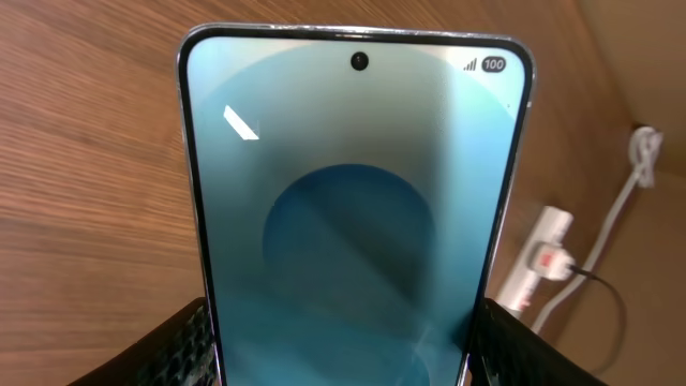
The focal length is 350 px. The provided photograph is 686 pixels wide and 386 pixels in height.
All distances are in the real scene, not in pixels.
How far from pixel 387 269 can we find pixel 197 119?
5.3 centimetres

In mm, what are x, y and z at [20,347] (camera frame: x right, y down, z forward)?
(-192, 92, 206)

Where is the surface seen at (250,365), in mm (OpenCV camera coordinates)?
(-25, 45, 92)

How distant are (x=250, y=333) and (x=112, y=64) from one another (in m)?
0.176

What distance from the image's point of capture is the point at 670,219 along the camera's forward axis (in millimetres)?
745

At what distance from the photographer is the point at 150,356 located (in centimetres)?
6.5

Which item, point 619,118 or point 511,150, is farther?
point 619,118

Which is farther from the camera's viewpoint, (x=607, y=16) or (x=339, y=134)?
(x=607, y=16)

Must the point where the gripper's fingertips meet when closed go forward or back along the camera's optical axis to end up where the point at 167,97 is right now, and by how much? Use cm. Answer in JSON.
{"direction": "forward", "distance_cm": 11.0}

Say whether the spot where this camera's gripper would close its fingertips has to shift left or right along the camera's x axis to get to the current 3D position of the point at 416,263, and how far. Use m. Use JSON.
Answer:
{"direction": "right", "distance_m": 0.018}

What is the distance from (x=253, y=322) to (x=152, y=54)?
0.176m

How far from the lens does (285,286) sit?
0.273 feet

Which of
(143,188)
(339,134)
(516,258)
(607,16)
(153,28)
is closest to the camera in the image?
(339,134)

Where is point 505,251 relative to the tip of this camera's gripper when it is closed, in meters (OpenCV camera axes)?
(0.238, 0.051, 0.413)

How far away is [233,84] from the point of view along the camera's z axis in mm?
66

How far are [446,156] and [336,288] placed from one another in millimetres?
40

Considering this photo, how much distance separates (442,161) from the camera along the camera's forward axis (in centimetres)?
7.3

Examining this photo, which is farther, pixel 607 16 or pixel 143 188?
pixel 607 16

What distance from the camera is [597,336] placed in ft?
2.552

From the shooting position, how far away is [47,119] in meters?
0.178

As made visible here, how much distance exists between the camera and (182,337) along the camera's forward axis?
77 millimetres

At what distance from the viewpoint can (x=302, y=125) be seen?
0.069m

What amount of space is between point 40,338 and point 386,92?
26.2 cm

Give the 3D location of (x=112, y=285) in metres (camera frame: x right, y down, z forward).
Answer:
(-0.150, 0.059, 0.222)

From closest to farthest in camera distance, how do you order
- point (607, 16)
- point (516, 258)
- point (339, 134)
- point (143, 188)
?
1. point (339, 134)
2. point (143, 188)
3. point (607, 16)
4. point (516, 258)

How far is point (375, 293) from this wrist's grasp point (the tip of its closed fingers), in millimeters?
16

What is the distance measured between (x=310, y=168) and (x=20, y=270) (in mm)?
217
